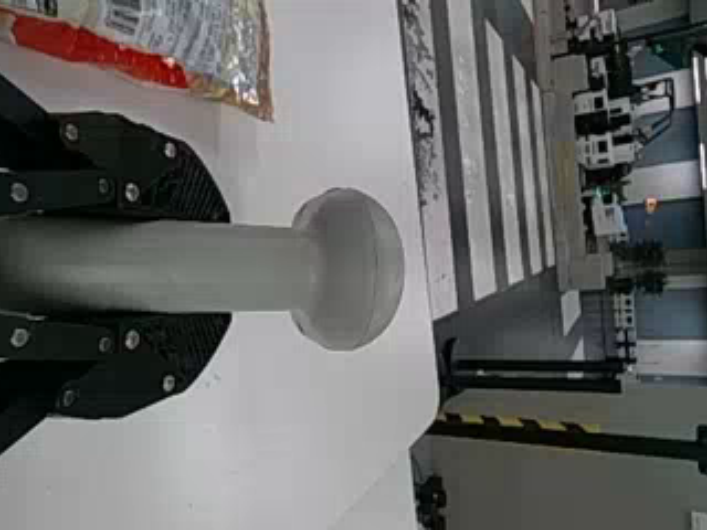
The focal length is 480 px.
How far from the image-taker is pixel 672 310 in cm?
1233.9

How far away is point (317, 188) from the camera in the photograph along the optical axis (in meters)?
0.460

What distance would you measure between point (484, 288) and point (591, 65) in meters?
6.489

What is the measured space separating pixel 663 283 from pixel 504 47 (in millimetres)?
10760

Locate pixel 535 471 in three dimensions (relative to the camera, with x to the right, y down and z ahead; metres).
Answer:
(0.826, 0.936, 2.124)

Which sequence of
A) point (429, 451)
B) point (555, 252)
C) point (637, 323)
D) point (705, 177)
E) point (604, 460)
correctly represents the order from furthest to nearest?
1. point (637, 323)
2. point (705, 177)
3. point (555, 252)
4. point (429, 451)
5. point (604, 460)

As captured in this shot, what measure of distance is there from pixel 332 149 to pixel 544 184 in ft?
19.019

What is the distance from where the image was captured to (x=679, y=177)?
11894mm

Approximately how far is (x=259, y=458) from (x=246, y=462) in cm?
1.2

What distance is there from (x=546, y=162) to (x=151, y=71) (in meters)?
6.318

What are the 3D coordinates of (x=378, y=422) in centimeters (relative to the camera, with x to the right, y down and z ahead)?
(2.9, 17.5, 53.2)

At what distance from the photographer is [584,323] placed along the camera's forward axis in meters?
8.132

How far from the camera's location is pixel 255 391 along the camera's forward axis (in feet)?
1.282

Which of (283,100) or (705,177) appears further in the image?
(705,177)

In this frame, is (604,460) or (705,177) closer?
(604,460)

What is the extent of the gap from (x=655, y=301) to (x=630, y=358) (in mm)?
1723

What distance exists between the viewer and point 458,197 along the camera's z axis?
3022 mm

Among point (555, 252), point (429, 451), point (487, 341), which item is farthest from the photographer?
point (555, 252)

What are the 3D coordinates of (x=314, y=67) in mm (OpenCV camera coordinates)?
(-37, -195, 472)

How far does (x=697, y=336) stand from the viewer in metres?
12.043

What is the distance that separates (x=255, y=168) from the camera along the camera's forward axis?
0.391m

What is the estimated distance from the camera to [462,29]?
3.345 meters

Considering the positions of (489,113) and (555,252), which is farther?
(555,252)
